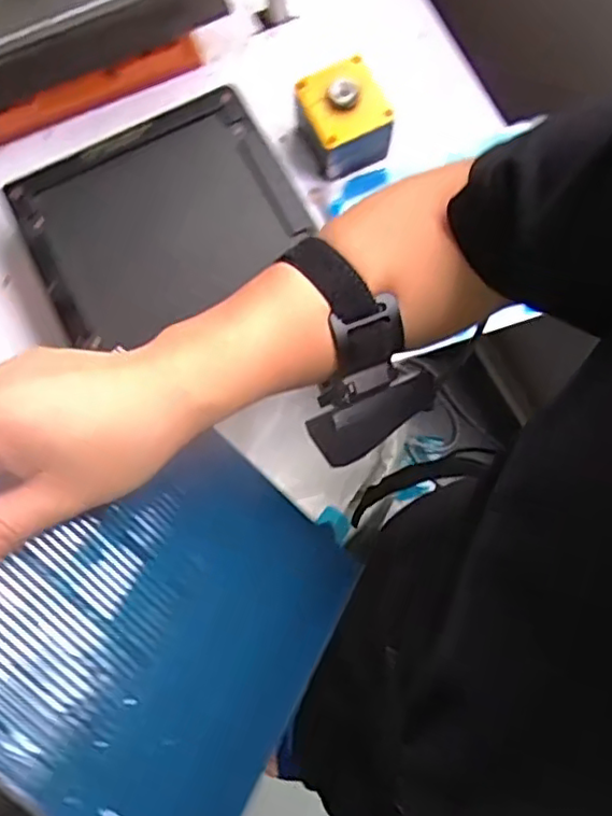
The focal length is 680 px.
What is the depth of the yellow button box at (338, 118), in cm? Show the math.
Endpoints: (320, 69), (369, 168)
True size ≈ 10.4 cm
Size in pixels = √((369 - 320)² + (168 - 69)²) = 110 px
Depth = focal length · true size / size in pixels = 680 · 10.4 / 110 = 64.3 cm
